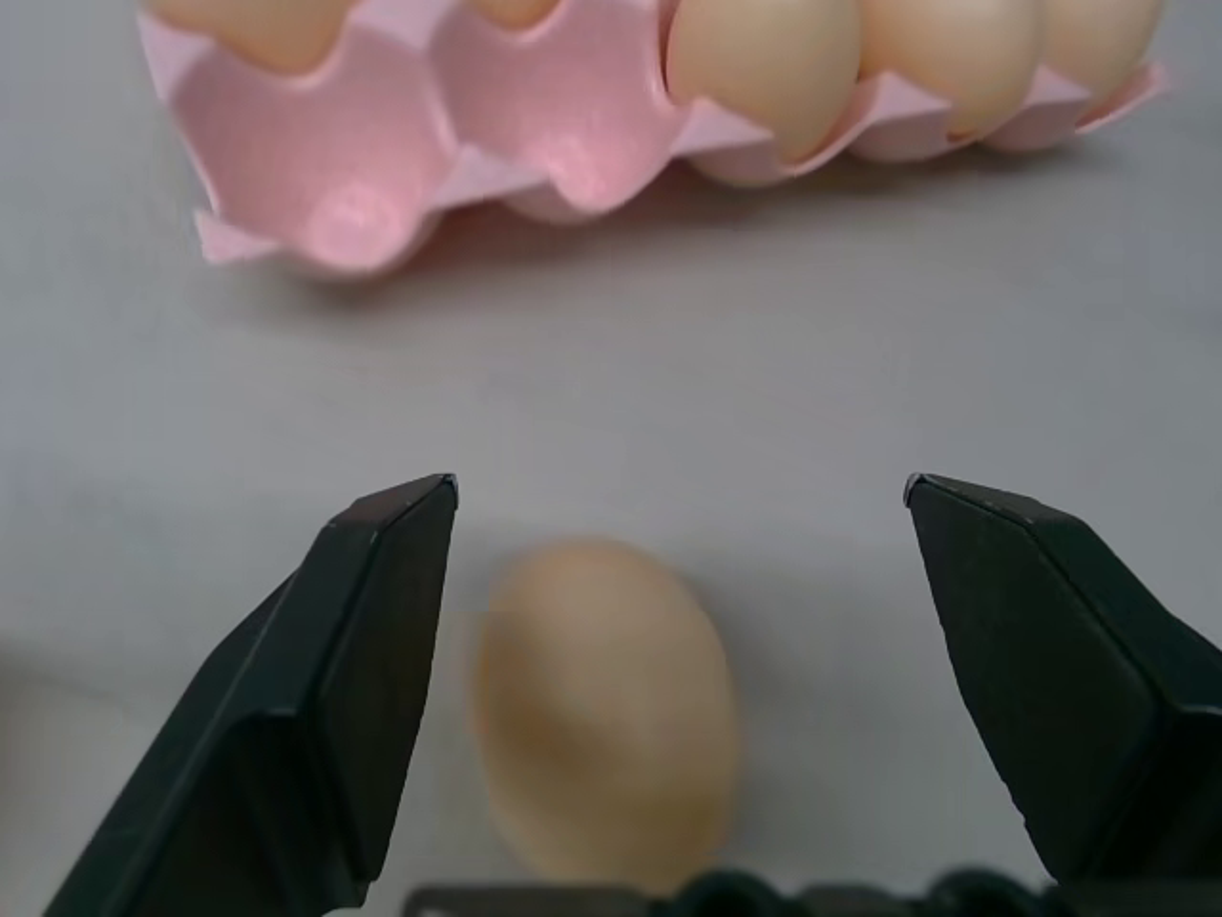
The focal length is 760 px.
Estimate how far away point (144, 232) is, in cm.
14.6
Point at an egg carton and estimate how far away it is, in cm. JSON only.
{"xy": [365, 180], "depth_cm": 14.6}
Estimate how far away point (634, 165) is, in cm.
15.1
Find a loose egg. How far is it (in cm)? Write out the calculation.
Pixel: (602, 707)
Edge pixels: (470, 716), (736, 716)
Size in pixels = 736 − 470 = 266 px
Real size ≈ 3.7 cm
Depth = focal length × real size ÷ size in pixels = 760 × 3.7 ÷ 266 = 10.6 cm
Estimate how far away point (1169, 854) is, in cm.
6.3
